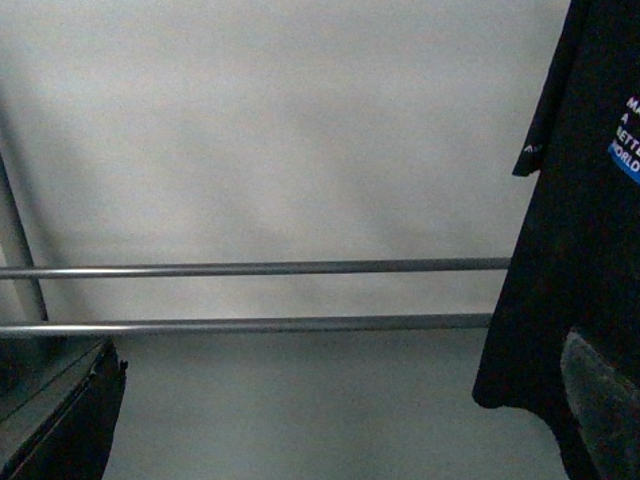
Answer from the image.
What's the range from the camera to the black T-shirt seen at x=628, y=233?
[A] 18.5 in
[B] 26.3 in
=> B
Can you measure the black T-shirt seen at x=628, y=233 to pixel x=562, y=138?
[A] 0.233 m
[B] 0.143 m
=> B
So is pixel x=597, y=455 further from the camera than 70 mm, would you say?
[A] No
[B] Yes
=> B
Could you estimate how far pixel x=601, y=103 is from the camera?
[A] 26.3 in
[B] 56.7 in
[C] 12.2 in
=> A
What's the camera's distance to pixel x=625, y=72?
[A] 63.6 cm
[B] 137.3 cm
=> A
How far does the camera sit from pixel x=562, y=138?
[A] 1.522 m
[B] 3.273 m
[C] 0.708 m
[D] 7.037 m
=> C
